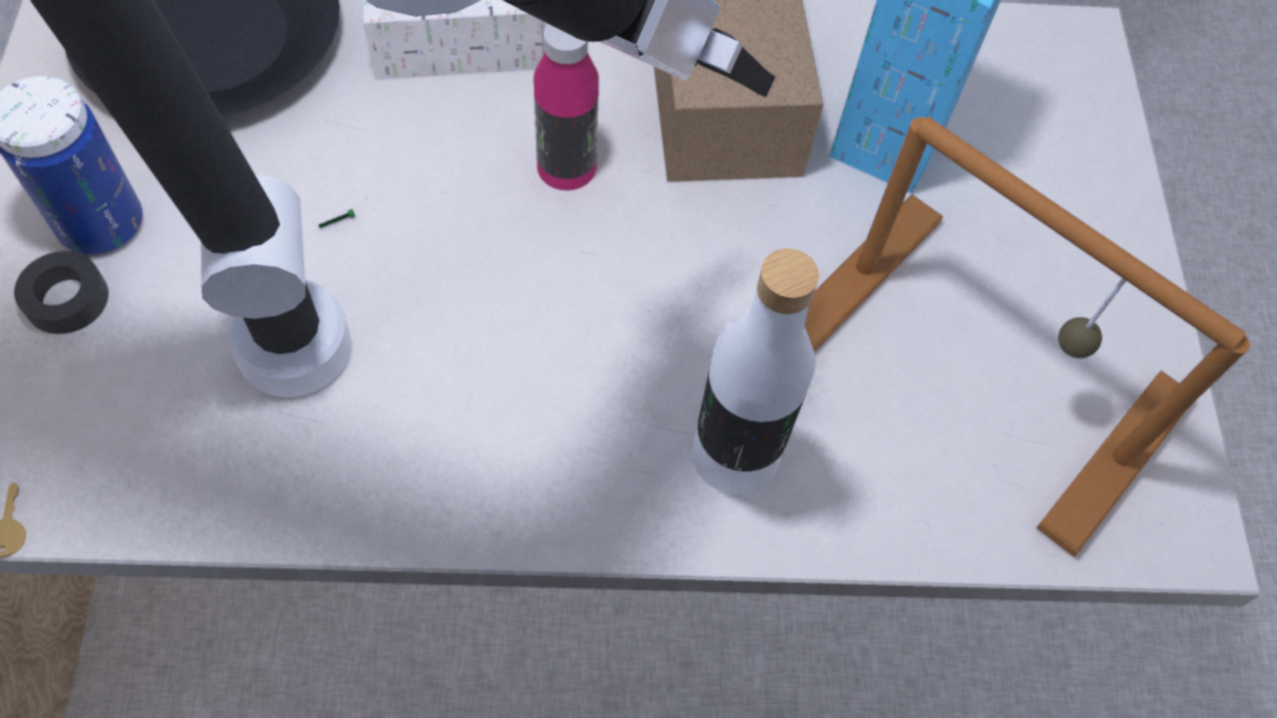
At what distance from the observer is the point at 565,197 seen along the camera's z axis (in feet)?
3.001

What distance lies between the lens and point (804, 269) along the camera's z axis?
618 millimetres

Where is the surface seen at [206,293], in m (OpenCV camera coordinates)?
(-0.255, -0.038, 0.705)

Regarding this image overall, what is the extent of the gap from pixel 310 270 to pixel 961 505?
0.489m

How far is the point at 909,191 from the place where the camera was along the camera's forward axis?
3.057ft

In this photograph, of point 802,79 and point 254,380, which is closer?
point 254,380

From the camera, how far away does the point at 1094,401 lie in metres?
0.854

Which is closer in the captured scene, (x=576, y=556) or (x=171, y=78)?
(x=171, y=78)

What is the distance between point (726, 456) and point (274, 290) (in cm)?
29.4

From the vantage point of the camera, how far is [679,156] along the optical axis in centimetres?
89.8

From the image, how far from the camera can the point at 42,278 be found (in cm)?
84.2

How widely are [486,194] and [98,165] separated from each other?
0.884 ft

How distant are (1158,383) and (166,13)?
2.695 ft

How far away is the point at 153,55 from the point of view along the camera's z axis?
558 mm

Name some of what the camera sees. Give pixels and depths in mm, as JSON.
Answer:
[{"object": "bottle", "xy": [758, 379], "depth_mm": 673}]

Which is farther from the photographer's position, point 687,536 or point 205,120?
point 687,536

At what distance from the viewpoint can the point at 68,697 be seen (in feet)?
4.846

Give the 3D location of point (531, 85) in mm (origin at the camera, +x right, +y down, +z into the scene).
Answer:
(-86, -221, 966)
